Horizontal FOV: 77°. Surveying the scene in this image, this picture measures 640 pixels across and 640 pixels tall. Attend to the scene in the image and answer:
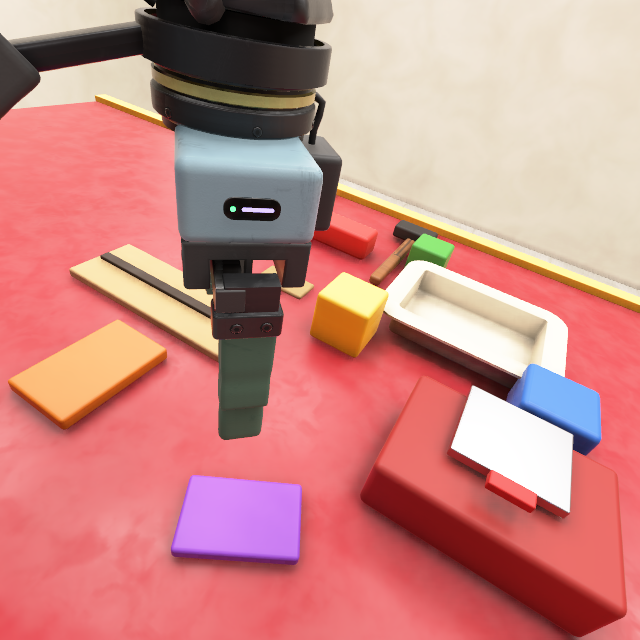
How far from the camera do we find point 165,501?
1.238ft

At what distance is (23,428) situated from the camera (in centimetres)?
40.8

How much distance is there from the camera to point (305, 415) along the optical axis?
1.581ft

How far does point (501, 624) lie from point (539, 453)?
15.2 cm

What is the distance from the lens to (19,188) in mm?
781

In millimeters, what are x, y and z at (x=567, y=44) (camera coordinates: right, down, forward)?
(1510, -1681, 2439)

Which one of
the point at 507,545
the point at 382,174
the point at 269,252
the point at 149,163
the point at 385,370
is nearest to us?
the point at 269,252

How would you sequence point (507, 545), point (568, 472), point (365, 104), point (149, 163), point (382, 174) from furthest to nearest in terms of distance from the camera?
point (382, 174) > point (365, 104) > point (149, 163) > point (568, 472) > point (507, 545)

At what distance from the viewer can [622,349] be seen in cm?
71.3

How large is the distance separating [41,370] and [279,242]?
0.429 metres

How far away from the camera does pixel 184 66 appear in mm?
126

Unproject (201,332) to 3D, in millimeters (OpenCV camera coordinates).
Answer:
(-160, 17, 539)

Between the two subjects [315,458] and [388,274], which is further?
[388,274]

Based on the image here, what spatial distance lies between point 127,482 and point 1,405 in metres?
0.170

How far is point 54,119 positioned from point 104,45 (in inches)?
50.13

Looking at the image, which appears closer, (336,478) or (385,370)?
(336,478)

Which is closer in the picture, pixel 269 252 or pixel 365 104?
pixel 269 252

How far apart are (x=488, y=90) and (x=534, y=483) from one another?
3094 mm

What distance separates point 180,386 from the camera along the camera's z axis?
483mm

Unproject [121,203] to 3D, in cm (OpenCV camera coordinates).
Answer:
(-40.0, -23.5, 80.6)

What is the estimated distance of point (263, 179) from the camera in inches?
5.03

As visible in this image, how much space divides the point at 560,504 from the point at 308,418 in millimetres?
263

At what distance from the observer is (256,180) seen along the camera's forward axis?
12.7 cm
